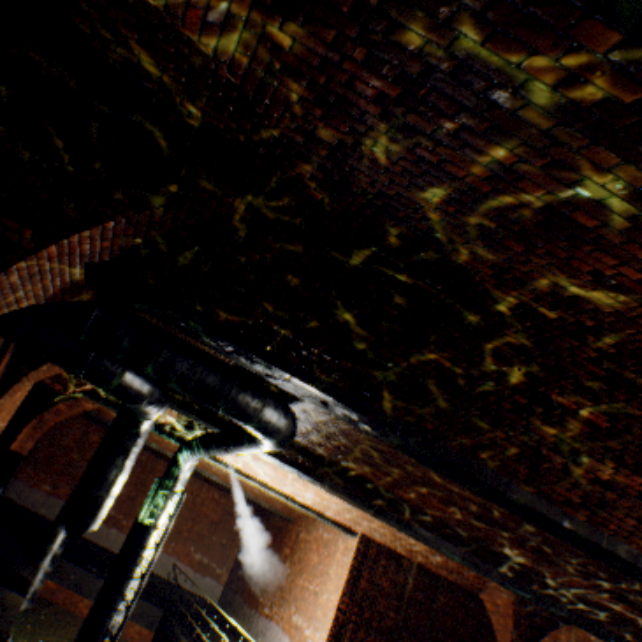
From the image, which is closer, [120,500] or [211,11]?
[211,11]

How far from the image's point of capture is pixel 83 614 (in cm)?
1971

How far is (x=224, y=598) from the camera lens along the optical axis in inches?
909

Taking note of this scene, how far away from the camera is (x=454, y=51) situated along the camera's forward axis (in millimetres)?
2133

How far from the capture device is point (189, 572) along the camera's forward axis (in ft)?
76.8

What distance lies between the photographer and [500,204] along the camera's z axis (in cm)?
307

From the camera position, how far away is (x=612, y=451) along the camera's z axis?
540 centimetres

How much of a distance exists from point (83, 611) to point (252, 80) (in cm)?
2164

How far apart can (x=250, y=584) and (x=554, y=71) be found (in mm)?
22049

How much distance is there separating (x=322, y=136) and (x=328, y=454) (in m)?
7.70

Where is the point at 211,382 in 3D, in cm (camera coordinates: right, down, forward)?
(-143, 75, 723)

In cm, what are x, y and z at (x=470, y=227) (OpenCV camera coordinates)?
(86, -57, 339)

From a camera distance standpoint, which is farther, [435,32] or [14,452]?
[14,452]

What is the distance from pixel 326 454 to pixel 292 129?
25.3 feet

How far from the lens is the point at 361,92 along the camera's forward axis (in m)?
2.62

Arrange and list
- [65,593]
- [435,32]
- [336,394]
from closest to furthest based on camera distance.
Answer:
[435,32], [336,394], [65,593]

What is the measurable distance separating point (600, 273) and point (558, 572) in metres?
9.22

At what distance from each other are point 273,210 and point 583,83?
2.35m

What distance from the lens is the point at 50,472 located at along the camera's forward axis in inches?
870

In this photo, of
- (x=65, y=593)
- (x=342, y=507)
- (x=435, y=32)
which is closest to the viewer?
(x=435, y=32)

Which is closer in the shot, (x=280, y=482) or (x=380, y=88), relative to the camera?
(x=380, y=88)

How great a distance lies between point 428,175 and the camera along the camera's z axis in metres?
3.06

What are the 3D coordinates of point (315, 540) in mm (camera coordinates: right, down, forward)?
(-316, 6503, 18261)
